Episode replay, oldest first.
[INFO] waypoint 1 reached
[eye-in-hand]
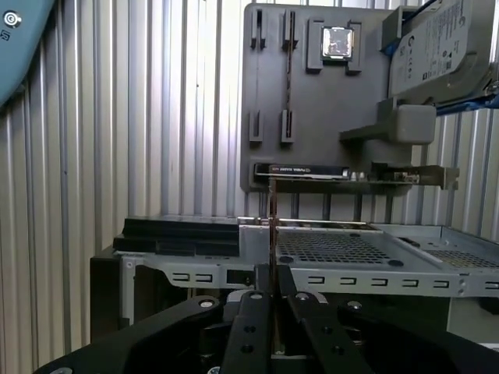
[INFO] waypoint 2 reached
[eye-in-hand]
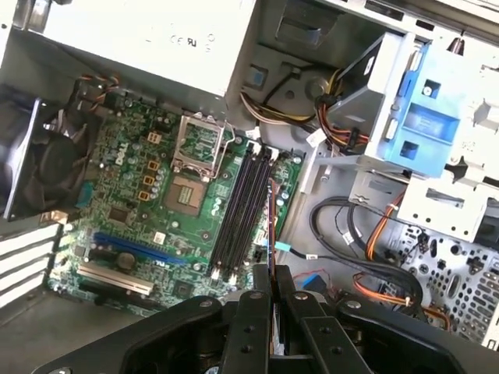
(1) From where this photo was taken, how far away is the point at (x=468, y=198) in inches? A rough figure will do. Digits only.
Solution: 9
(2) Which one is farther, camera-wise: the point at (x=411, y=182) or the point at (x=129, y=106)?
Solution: point at (x=129, y=106)
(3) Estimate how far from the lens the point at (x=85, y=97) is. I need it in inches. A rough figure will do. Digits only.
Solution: 12
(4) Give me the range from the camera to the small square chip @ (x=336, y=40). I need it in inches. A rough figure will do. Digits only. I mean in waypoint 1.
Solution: 13
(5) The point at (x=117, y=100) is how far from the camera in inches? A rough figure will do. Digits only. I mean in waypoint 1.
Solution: 14
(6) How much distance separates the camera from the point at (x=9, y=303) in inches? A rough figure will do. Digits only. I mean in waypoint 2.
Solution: 12
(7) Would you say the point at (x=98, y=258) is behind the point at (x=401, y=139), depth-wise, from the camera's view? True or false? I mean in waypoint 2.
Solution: true
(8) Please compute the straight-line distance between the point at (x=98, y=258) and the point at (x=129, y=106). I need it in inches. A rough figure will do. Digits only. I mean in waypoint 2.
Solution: 7
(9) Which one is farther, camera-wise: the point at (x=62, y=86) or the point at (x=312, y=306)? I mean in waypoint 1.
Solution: point at (x=62, y=86)
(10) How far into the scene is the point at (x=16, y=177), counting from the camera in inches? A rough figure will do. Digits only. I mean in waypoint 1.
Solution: 14
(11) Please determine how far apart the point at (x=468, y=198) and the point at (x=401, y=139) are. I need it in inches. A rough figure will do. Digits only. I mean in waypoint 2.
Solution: 3
